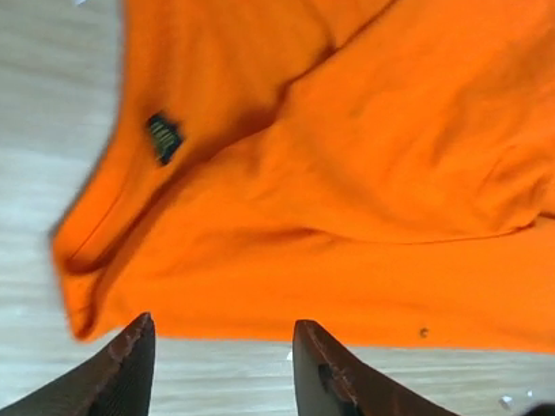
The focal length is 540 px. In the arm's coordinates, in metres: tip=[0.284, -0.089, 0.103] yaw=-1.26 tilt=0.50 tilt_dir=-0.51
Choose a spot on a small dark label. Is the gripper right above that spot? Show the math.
Small dark label: at (163, 136)
Going straight down, the gripper lands at: (148, 197)
Offset right in the picture ≈ 0.007 m
Offset up in the picture ≈ 0.026 m
Picture right, in the arm's axes = (cos(yaw), sin(yaw)) = (cos(-1.26), sin(-1.26)) = (0.306, -0.952)
Picture up, in the arm's axes = (-sin(yaw), cos(yaw)) = (0.952, 0.306)
Move = offset right · picture right + offset up · picture up = 0.007 · (0.306, -0.952) + 0.026 · (0.952, 0.306) = (0.027, 0.001) m
New position = tip + move = (0.284, -0.089) + (0.027, 0.001) = (0.311, -0.088) m
Length of the move = √(0.027² + 0.001²) = 0.027 m
Lined up (within 0.02 m)? 0.027 ≥ 0.02, so no
